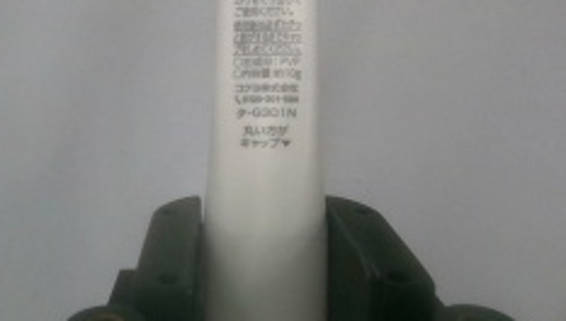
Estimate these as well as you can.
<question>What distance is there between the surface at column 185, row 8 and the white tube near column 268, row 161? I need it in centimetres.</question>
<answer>12.4</answer>
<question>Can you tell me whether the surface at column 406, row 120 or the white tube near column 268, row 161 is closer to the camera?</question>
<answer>white tube near column 268, row 161</answer>
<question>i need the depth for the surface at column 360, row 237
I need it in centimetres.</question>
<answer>8.9</answer>
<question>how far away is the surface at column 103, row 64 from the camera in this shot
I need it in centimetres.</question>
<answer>18.6</answer>
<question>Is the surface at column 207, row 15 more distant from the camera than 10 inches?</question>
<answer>no</answer>
